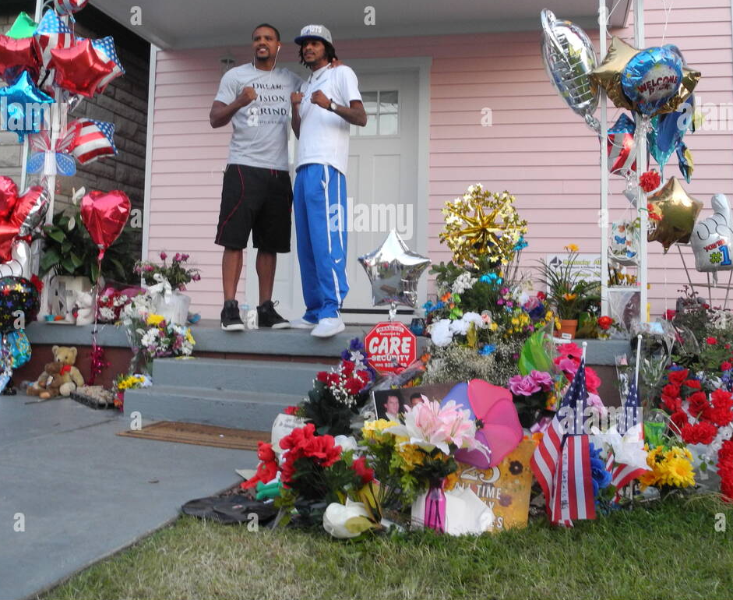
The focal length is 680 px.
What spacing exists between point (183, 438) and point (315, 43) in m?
2.61

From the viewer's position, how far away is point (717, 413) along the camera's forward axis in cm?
295

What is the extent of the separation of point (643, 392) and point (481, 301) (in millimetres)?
935

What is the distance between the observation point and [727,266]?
4348 mm

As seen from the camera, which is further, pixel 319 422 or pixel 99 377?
pixel 99 377

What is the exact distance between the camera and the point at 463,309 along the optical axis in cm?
380

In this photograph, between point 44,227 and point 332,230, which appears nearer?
point 332,230

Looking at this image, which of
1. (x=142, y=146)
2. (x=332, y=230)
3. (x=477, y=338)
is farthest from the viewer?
(x=142, y=146)

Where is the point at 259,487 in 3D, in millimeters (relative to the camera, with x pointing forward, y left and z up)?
(2868, 439, -767)

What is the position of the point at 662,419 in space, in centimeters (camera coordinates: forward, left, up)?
(312, -134, -54)

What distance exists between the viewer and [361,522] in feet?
7.97

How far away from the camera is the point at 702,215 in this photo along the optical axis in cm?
573

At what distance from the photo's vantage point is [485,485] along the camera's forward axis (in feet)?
8.45

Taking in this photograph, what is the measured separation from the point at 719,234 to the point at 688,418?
5.81 feet

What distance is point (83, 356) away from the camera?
510 cm

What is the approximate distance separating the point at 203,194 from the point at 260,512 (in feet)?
15.0

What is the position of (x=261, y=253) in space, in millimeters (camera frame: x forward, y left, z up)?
(4708, 727, 323)

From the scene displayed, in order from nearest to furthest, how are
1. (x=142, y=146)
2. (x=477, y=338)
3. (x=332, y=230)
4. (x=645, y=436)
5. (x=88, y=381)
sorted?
(x=645, y=436) → (x=477, y=338) → (x=332, y=230) → (x=88, y=381) → (x=142, y=146)

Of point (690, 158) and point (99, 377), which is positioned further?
point (99, 377)

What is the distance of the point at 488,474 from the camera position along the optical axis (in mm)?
2556

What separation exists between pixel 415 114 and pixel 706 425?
4230mm

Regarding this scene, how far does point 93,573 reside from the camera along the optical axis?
6.82 ft

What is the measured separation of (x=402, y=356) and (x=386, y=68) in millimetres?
3646
